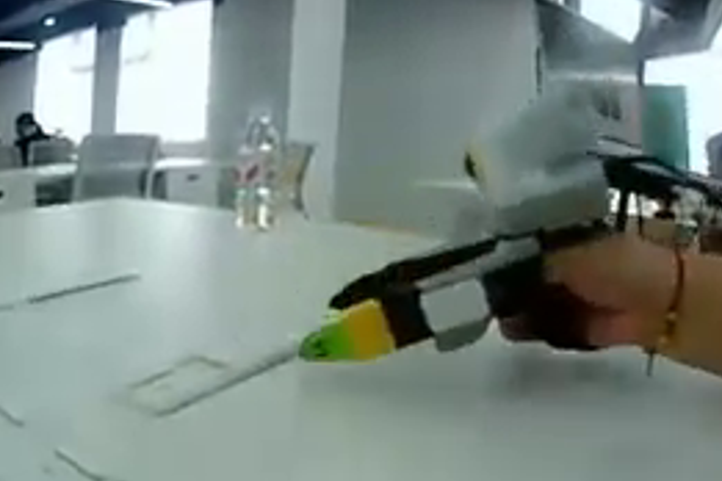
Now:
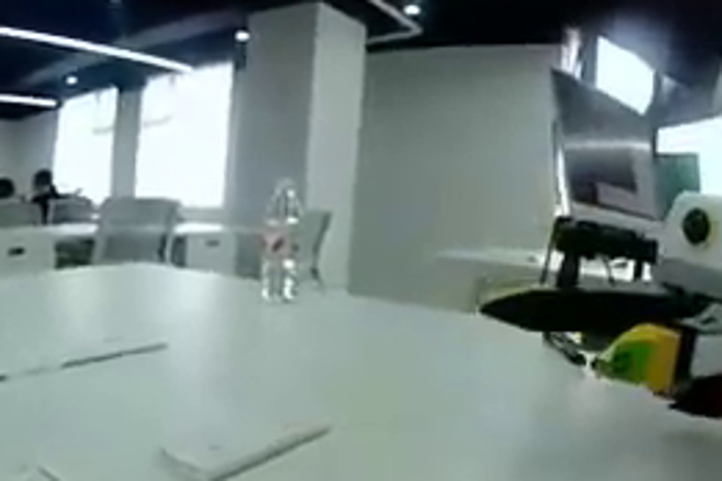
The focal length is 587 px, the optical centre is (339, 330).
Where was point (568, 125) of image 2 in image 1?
[552, 55]
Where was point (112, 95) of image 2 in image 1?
[90, 34]
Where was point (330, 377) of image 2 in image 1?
[300, 304]
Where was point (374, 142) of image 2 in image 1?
[357, 73]
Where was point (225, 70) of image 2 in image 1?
[205, 5]
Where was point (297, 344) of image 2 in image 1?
[269, 272]
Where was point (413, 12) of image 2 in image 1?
out of view
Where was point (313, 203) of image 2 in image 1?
[295, 134]
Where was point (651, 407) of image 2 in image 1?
hidden
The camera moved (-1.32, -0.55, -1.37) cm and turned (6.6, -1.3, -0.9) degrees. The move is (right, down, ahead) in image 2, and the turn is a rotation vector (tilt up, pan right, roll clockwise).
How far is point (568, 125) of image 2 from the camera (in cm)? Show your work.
Match in image 1: (552, 55)
Lens distortion: too large to triangulate
Estimated depth ≈ 82.7 cm
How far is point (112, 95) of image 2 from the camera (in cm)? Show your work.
Match in image 1: (90, 34)
Lens distortion: too large to triangulate
Estimated depth ≈ 578.9 cm
